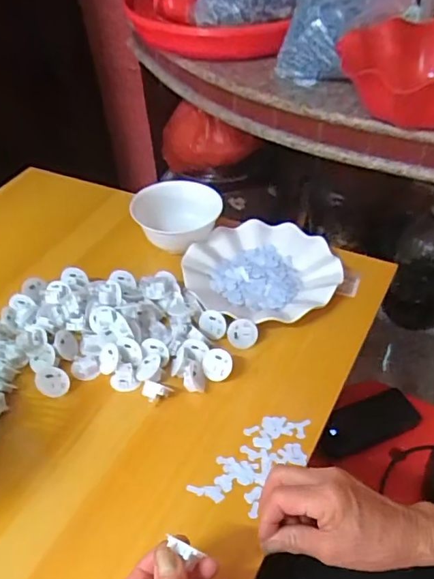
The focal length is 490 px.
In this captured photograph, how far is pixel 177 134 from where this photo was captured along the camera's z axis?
3.880ft

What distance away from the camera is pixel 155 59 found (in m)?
1.03

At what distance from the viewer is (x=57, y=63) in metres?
1.28

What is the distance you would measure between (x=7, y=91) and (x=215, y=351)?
1.07 m

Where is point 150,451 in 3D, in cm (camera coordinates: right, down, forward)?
(-6.4, 15.7, 44.6)

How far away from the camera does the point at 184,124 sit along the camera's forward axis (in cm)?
116.1

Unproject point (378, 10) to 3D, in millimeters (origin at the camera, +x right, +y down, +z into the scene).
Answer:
(215, -339, 768)

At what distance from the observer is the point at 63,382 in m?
0.50

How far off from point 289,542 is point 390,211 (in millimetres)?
1079

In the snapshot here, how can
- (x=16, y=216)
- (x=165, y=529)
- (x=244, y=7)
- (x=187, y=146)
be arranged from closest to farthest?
1. (x=165, y=529)
2. (x=16, y=216)
3. (x=244, y=7)
4. (x=187, y=146)

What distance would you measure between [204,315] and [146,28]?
57.9 centimetres

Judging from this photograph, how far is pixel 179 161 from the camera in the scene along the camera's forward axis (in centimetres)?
122.4

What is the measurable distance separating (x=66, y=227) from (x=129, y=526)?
520 mm

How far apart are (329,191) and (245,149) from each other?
27.9cm

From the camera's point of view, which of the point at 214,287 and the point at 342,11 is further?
the point at 342,11

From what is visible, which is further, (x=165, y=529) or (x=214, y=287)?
(x=214, y=287)

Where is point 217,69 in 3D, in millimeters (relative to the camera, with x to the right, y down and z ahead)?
(5, -320, 914)

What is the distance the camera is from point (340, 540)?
31.8cm

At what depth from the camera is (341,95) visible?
2.701 feet

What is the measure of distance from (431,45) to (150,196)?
44.9cm

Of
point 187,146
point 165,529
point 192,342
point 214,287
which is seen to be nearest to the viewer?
point 165,529

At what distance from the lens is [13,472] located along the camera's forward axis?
42.9cm

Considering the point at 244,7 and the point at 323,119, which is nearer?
the point at 323,119
